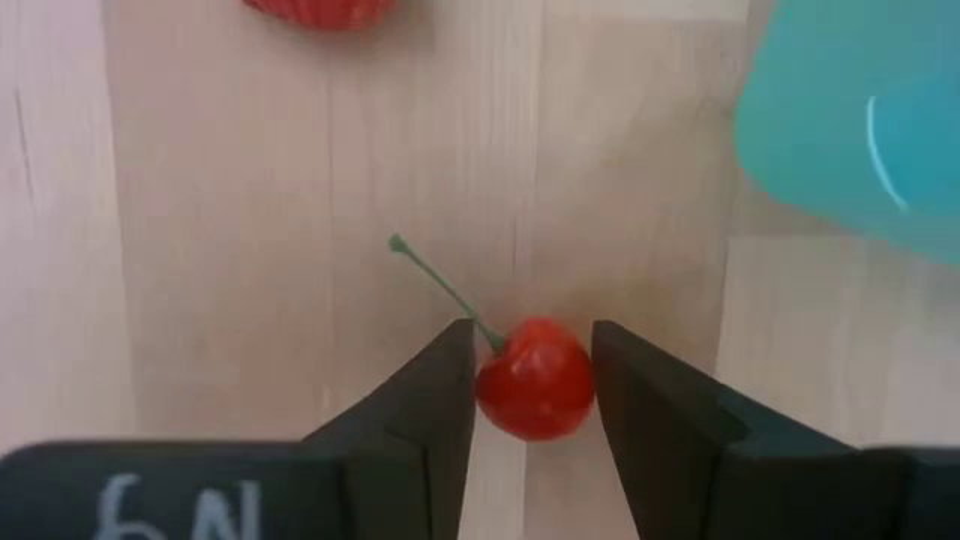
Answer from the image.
- What three-part shift, in the hand's frame, reaches the small red cherry at (534,378)?
- right: 0.1 centimeters, down: 0.3 centimeters and back: 0.7 centimeters
